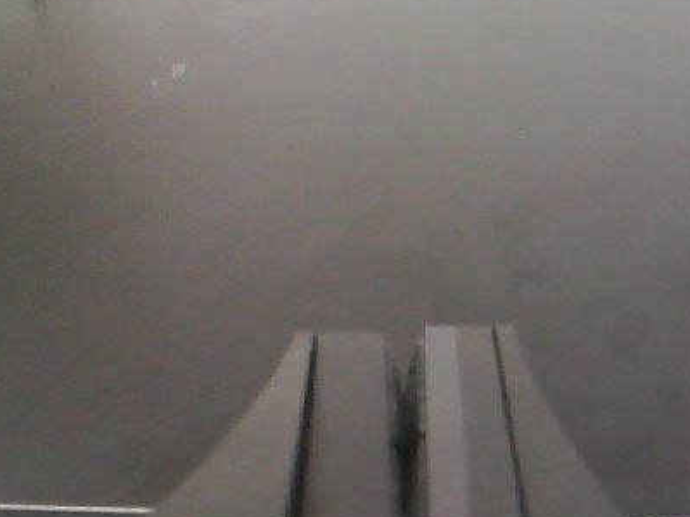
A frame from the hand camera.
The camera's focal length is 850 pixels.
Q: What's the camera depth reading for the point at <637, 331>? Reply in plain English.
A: The point at <637, 331> is at a depth of 11.4 inches.
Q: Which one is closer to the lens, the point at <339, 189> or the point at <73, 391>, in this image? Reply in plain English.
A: Out of the point at <339, 189> and the point at <73, 391>, closest to the camera is the point at <73, 391>.
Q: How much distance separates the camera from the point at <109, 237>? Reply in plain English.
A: The point at <109, 237> appears at a camera distance of 13.5 inches.
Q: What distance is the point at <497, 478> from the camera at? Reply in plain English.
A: The scene depth at the point at <497, 478> is 3.4 inches.
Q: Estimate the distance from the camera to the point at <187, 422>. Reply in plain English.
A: The image puts the point at <187, 422> at a depth of 10.8 inches.
